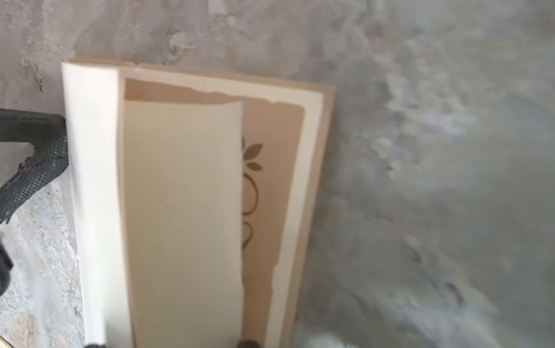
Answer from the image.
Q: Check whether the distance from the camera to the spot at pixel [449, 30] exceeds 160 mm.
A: no
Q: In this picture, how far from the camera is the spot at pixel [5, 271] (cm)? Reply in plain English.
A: From the viewpoint of this photo, the spot at pixel [5, 271] is 8.9 cm away.
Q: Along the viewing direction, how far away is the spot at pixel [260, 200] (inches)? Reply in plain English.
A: Measured from the camera, the spot at pixel [260, 200] is 4.1 in away.
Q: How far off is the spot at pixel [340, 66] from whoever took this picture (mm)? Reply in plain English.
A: Measured from the camera, the spot at pixel [340, 66] is 95 mm away.
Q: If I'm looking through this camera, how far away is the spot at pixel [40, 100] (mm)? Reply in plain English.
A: The spot at pixel [40, 100] is at a depth of 153 mm.
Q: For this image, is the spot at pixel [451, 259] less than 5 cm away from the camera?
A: no
